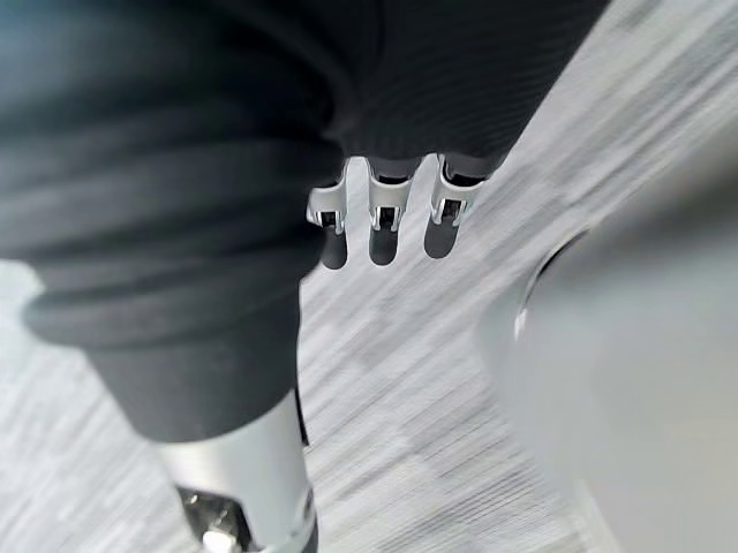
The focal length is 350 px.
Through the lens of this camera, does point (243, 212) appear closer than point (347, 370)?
Yes

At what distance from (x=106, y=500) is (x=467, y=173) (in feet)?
5.193

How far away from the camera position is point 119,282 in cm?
4.5

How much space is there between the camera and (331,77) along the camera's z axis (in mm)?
50

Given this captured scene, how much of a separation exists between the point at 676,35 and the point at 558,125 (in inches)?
7.84

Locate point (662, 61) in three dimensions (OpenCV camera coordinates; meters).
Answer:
(0.453, -0.345, 0.512)

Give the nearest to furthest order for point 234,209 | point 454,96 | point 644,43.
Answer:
point 234,209 < point 454,96 < point 644,43

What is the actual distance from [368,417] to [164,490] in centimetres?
73.5

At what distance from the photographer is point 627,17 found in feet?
1.726

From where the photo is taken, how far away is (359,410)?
27.61 inches

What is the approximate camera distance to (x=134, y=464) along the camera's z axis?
1095 millimetres

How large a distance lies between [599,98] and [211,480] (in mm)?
710

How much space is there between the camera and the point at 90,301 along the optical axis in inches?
1.81

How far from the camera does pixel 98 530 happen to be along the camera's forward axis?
3.982 feet

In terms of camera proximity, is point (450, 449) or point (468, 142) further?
point (450, 449)

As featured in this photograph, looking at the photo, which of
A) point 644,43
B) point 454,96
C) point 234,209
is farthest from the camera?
point 644,43

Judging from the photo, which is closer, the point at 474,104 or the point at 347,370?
the point at 474,104

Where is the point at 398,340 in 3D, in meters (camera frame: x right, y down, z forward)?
(0.073, 0.093, 0.663)

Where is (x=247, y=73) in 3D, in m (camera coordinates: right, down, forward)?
(-0.013, -0.026, 0.041)

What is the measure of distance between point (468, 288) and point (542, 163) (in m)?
0.234

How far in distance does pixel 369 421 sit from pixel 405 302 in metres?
0.246

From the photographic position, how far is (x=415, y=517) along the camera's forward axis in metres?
0.645

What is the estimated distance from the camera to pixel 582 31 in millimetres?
64
